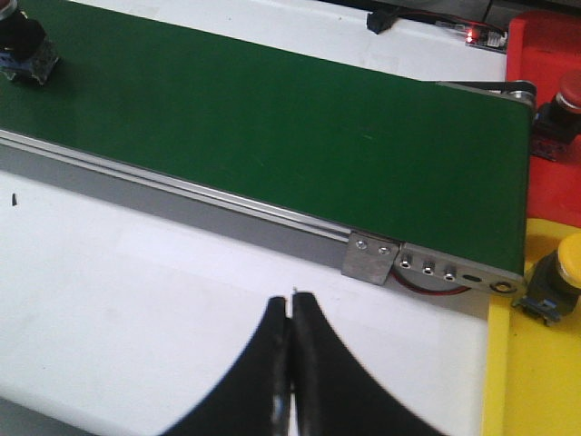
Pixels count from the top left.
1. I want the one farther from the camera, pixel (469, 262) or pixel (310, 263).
pixel (310, 263)
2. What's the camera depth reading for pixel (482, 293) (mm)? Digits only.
346
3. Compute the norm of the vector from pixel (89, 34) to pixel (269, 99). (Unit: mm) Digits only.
174
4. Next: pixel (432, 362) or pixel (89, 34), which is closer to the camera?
pixel (432, 362)
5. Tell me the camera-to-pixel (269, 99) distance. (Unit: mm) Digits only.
354
